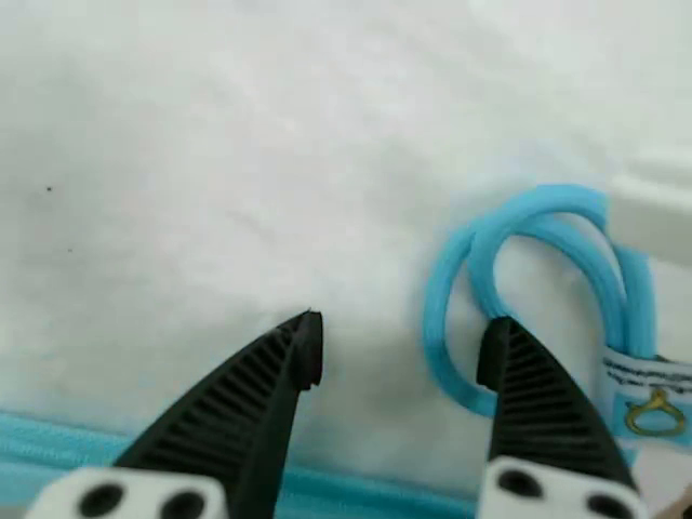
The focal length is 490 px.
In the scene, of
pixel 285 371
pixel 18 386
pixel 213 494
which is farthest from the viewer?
pixel 18 386

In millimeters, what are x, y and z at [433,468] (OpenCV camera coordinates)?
(28, 69, 160)

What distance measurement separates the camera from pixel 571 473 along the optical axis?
0.257ft

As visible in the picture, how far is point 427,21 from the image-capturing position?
12.6 centimetres

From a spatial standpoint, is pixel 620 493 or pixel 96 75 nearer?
pixel 620 493

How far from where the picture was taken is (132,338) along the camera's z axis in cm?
14.7

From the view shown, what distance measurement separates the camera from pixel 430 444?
0.517 ft

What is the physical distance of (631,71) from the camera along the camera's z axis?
13.1 centimetres

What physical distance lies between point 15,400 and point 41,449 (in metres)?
0.018

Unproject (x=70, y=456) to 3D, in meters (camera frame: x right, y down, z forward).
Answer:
(-0.085, 0.061, 0.151)

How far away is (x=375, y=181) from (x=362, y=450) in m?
0.086

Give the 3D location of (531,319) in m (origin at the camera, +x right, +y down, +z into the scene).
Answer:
(0.057, 0.019, 0.149)

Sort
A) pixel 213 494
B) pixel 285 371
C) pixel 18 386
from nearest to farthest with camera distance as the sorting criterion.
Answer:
pixel 213 494 < pixel 285 371 < pixel 18 386

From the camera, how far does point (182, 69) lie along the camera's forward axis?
127 mm

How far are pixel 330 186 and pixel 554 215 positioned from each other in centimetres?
6.4

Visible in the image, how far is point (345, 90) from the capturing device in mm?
129

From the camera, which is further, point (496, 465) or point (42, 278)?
point (42, 278)

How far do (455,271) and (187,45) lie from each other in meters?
0.094

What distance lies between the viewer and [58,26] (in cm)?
12.4

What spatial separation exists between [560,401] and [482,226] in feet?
0.181

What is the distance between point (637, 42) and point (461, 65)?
0.047 meters

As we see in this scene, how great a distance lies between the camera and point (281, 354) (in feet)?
0.387

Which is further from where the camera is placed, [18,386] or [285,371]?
[18,386]
